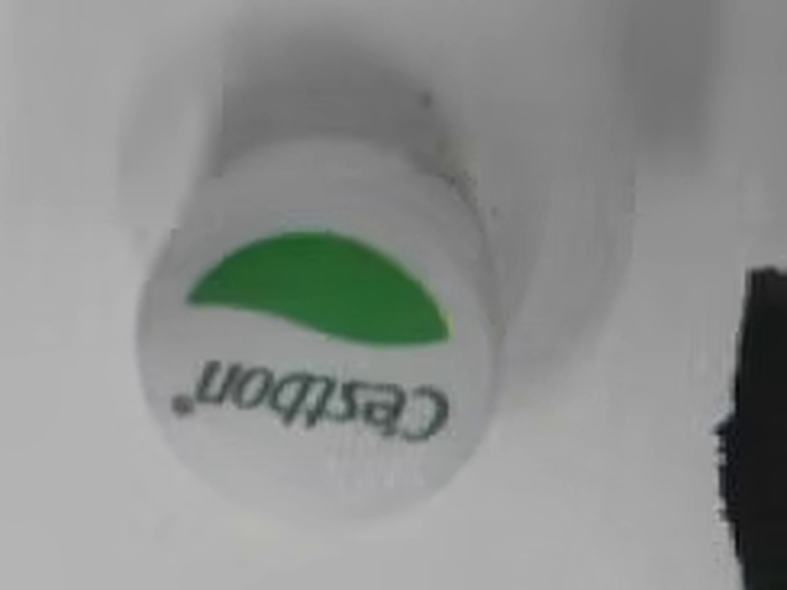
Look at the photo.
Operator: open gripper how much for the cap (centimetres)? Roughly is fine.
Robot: 3
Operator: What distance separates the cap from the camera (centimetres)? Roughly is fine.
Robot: 13
